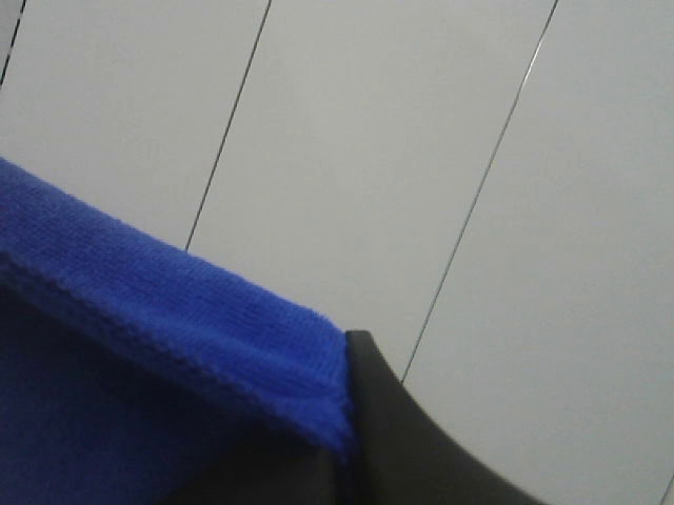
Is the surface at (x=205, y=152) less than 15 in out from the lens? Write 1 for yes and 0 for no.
0
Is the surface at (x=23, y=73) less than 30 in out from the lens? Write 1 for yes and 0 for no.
1
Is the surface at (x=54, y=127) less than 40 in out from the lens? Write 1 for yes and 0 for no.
1
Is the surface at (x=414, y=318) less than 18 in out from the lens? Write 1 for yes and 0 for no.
0
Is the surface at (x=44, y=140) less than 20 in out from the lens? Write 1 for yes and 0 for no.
0
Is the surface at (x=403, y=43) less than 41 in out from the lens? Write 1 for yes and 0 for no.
1
